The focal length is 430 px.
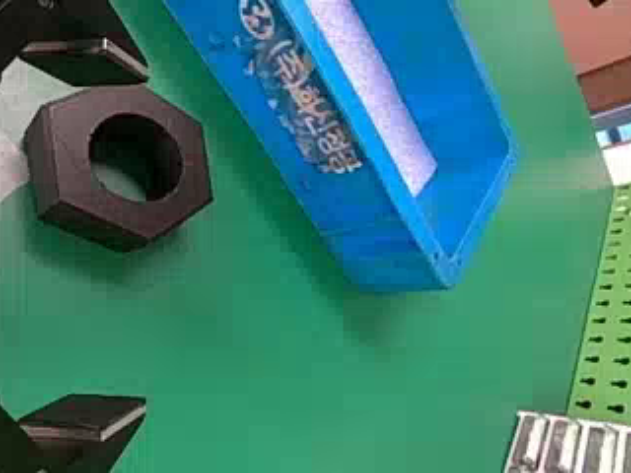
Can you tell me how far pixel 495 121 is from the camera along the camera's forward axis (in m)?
0.454

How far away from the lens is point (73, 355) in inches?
10.11

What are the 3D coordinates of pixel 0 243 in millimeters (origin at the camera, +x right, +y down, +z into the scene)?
(-169, 4, 244)

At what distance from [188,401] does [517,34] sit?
34.02 inches

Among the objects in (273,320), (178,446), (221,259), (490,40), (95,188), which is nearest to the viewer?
(95,188)

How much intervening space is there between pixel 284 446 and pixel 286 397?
0.123 feet

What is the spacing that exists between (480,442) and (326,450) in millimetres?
265

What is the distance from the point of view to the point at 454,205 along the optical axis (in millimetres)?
424

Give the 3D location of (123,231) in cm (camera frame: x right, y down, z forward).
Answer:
(-10.4, -0.3, 24.2)

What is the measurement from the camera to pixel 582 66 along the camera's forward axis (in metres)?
2.102

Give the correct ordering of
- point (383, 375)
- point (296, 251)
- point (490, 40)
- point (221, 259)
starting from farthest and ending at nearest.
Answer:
point (490, 40) → point (383, 375) → point (296, 251) → point (221, 259)

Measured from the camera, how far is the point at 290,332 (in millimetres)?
359

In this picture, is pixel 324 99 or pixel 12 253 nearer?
pixel 12 253

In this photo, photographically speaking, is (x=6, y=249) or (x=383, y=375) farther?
(x=383, y=375)

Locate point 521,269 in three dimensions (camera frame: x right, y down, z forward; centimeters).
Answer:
(33.7, 5.3, 66.8)

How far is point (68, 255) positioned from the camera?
26.3cm

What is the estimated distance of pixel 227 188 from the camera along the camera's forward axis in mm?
341

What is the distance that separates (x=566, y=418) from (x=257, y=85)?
56.0cm

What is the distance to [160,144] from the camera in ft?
0.910

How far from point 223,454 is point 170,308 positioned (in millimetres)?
111

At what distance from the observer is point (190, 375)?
29.9 centimetres

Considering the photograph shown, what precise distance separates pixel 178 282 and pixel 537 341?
604 millimetres

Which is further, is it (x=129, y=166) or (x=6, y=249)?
(x=129, y=166)
